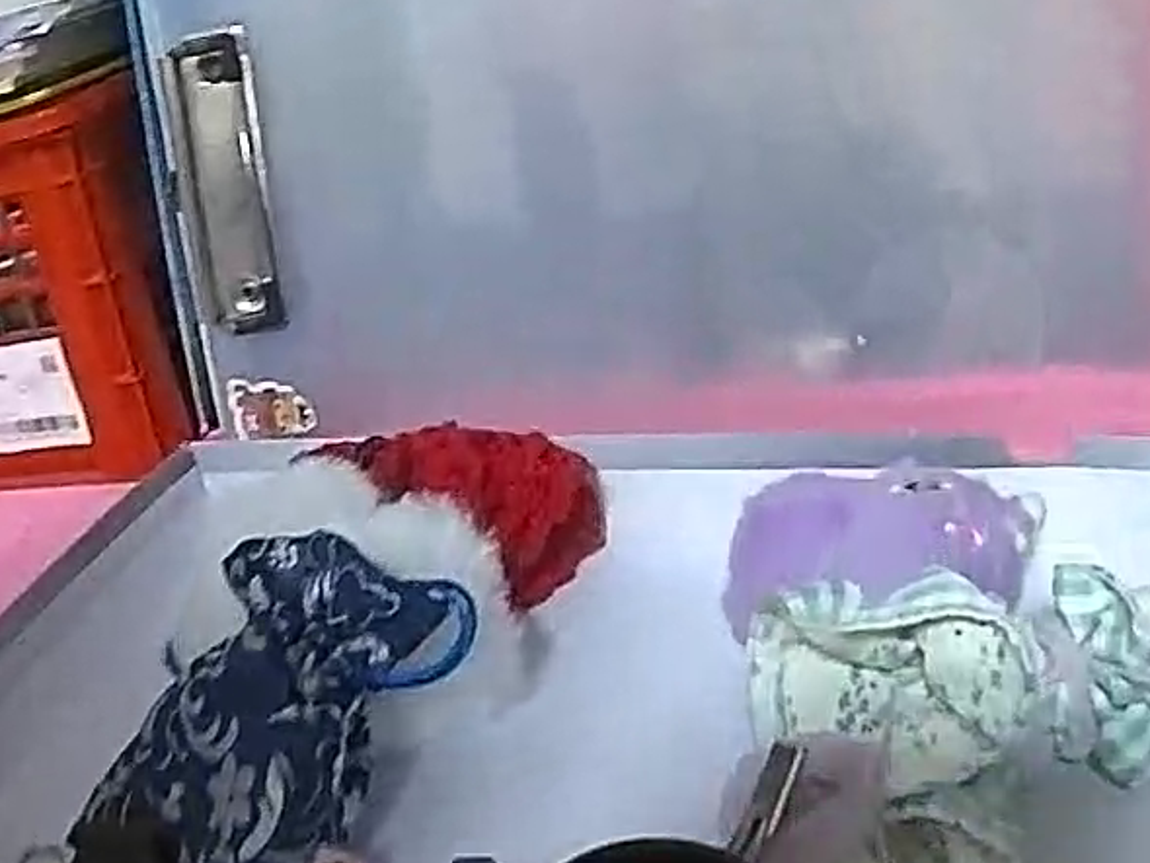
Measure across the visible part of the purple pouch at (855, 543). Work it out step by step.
Actual span ≈ 7.8 cm
Opposite edges: (728, 562), (1034, 517)
Apparent span = sqrt((1034 - 728)^2 + (562 - 517)^2) = 309 px
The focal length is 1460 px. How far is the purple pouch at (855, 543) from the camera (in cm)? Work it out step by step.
Depth = focal length * actual span / apparent span = 1460 * 7.8 / 309 = 36.9 cm
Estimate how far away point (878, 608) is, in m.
0.278
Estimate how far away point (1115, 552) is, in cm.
35.9
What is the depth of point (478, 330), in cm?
46.9
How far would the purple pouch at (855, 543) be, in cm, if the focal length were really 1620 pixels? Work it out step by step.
Depth = focal length * actual span / apparent span = 1620 * 7.8 / 309 = 40.9 cm
